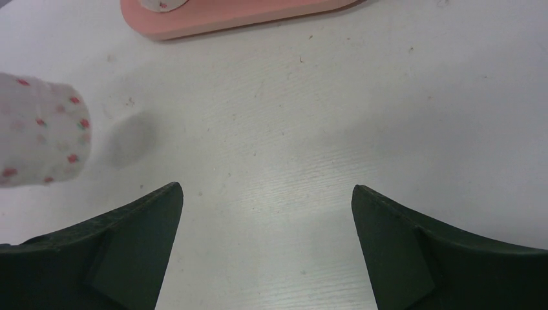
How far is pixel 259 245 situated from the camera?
11.44 inches

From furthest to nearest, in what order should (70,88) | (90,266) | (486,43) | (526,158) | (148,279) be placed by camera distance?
(70,88)
(486,43)
(526,158)
(148,279)
(90,266)

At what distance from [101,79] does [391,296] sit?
1.593 feet

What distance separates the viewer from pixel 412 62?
0.880 ft

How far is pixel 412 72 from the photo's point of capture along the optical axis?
26.7cm

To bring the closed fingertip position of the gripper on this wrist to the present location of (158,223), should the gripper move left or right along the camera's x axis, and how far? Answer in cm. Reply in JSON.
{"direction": "left", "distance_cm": 4.5}

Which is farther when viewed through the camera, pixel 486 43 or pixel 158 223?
pixel 486 43

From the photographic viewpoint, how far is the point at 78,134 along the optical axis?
11.25 inches

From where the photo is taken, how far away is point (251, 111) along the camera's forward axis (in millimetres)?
324

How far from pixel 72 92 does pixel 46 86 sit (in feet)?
0.071

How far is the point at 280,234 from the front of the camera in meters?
0.285

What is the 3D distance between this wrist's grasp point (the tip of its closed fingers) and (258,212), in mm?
155

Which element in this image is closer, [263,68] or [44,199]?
[263,68]

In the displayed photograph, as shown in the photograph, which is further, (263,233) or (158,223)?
(263,233)

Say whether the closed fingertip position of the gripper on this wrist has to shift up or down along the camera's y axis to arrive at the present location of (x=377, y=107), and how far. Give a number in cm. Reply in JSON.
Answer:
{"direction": "up", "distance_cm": 6.4}

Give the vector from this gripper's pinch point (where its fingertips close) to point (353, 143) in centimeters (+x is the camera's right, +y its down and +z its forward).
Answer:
(8.3, -2.9, 12.5)

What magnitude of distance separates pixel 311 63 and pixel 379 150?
0.120m

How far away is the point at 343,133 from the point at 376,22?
0.401 feet

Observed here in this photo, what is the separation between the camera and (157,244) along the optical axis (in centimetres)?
11.6

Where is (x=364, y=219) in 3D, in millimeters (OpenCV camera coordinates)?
(43, 30, 129)

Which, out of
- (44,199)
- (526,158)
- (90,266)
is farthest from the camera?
(44,199)

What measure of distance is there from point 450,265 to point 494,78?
0.809 ft

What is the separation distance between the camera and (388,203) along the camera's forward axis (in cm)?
11.2

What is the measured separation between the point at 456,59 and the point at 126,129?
15.83 inches

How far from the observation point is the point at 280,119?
308mm

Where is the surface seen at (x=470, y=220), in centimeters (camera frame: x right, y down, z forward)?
(16.3, 5.4, 22.8)

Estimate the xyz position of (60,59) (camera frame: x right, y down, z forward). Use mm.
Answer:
(-371, -168, 486)
